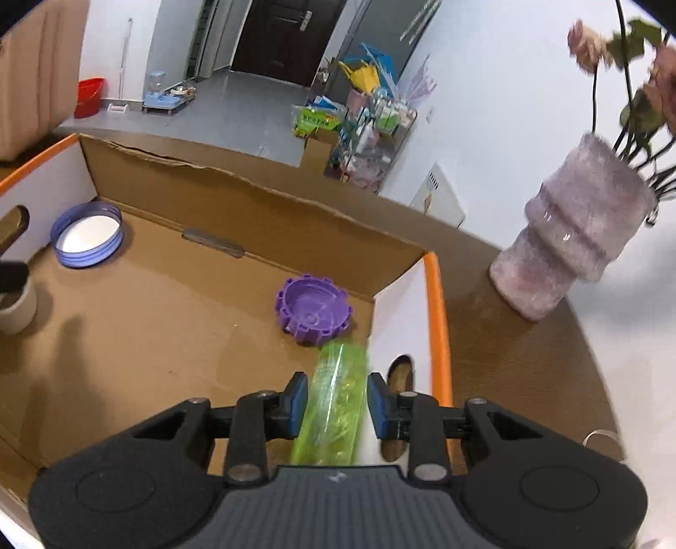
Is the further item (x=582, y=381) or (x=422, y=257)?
(x=582, y=381)

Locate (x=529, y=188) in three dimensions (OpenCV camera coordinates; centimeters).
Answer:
(49.9, -23.8, 70.1)

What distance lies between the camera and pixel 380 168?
1884 mm

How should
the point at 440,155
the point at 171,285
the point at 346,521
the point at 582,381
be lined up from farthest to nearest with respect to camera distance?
the point at 440,155
the point at 582,381
the point at 171,285
the point at 346,521

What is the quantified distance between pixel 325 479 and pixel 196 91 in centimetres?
360.3

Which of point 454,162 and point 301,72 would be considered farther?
point 301,72

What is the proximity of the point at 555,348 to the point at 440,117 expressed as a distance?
133.2cm

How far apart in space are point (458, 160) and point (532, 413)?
105.8 cm

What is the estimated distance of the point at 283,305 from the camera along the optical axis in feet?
0.690

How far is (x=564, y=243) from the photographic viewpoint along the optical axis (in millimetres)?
288

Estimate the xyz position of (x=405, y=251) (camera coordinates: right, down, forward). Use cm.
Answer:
(5.1, -1.7, 23.7)

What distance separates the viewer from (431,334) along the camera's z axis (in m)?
0.180

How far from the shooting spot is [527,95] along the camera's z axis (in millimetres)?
747

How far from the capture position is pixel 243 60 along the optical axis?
354.9cm

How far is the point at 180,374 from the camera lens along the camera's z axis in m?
0.170

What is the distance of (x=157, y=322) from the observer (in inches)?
7.37

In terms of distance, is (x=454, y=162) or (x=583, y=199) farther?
(x=454, y=162)

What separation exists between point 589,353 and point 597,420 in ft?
0.461

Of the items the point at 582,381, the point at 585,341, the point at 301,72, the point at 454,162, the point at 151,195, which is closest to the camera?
the point at 151,195

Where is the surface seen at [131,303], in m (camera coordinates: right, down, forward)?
(-0.145, 0.018, 0.188)

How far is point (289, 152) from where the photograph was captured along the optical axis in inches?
86.57

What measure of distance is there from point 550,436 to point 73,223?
33.7 centimetres

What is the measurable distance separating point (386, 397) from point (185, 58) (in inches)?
138.99
